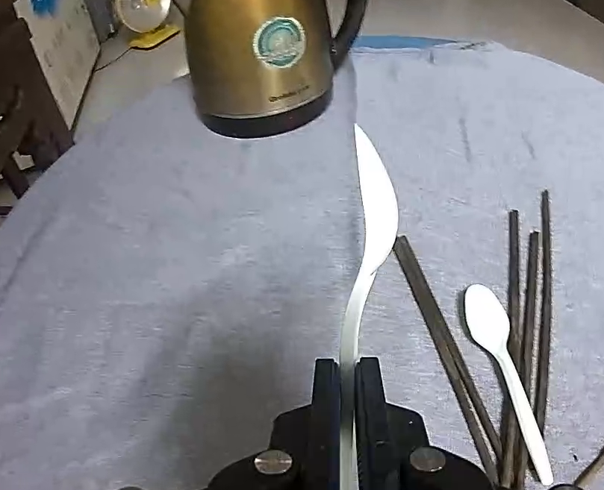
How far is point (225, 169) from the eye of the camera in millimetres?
451

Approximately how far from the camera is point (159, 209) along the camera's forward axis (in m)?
0.424

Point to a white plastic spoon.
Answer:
[373, 219]

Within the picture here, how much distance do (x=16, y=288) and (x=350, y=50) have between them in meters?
0.506

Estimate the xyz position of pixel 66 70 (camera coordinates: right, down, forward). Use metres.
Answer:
(-1.009, -0.735, 1.658)

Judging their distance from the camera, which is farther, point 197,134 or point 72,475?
point 197,134

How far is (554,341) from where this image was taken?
288 millimetres

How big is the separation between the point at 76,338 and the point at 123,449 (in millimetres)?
109

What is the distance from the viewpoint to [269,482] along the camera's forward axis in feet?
0.237

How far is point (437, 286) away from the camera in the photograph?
0.333 m

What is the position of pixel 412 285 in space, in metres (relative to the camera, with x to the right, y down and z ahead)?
(0.082, 0.030, 0.333)

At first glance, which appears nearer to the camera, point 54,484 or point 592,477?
point 592,477

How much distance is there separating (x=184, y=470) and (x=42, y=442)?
0.121 m

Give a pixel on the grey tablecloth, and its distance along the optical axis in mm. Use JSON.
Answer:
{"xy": [160, 264], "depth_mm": 379}

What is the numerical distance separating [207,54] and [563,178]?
1.264 feet

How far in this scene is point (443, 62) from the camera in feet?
1.810

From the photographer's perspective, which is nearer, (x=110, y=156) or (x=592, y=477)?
(x=592, y=477)

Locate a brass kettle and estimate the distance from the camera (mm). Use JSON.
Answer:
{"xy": [263, 39], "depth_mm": 439}

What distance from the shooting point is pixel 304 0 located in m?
0.447

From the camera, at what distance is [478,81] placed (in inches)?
20.32
